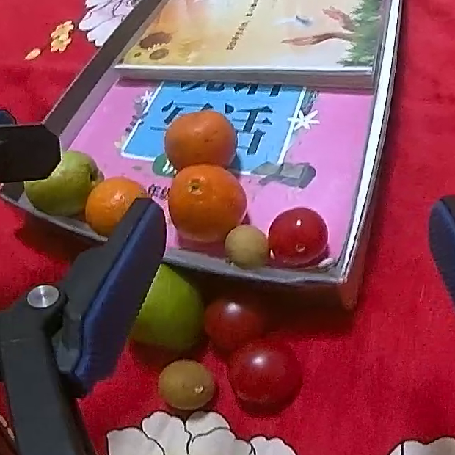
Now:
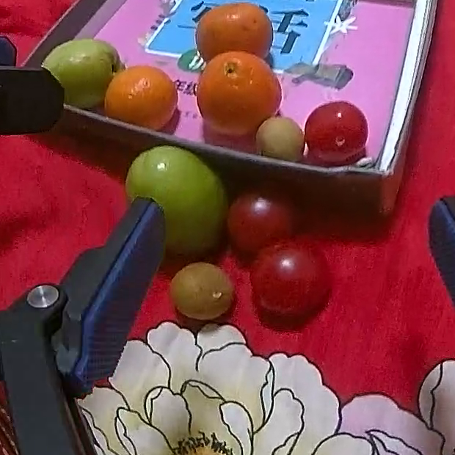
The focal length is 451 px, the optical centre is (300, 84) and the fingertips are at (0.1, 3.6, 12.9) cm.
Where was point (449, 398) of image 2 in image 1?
out of view
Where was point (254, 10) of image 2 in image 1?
[216, 119]
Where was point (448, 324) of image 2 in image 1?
[407, 410]
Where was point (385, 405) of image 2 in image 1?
out of view
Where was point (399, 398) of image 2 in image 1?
out of view
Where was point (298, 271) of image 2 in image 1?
[269, 367]
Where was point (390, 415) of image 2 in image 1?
out of view
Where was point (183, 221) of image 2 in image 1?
[166, 325]
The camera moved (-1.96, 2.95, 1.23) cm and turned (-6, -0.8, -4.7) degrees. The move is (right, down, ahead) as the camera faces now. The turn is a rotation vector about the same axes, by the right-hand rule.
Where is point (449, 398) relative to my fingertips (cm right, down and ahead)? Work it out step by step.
In image 1: out of view, so can't triangulate
Estimated depth ≈ 12.6 cm
Right of the camera ≈ 5.3 cm
Down from the camera ≈ 11.2 cm
Offset = (right, down, depth) - fingertips = (5.3, 11.2, 12.6) - (0.1, 3.6, 12.9) = (5.2, 7.6, -0.3) cm
Is that point where the fingertips would close? no
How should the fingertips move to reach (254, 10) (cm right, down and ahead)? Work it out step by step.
In image 1: (216, 119)
Lens distortion: small
With the camera's turn undone = (216, 119) rotated by (6, 0.8, 4.7) degrees = (222, 65)
Disparity in y = 65 - 10 = 55 px
Pixels from centre = 65 - 84 = -19 px
Depth = (focal length · move down - pixels from centre · move ahead) / disparity = (451 · 2.95 - (-19) · 1.23) / 55 = (1330.45 - (-23.37)) / 55 = 1353.82 / 55 = 24.6 cm
Right of the camera = (x - centre x) · depth / focal length = (254 - 300) · 24.6 / 451 = -2.5 cm
Down from the camera = (y - centre y) · depth / focal length = (10 - 84) · 24.6 / 451 = -4.0 cm
Offset = (right, down, depth) - fingertips = (-2.5, -4.0, 24.6) - (0.1, 3.6, 12.9) = (-2.6, -7.6, 11.7) cm
Is that point where the fingertips would close? no
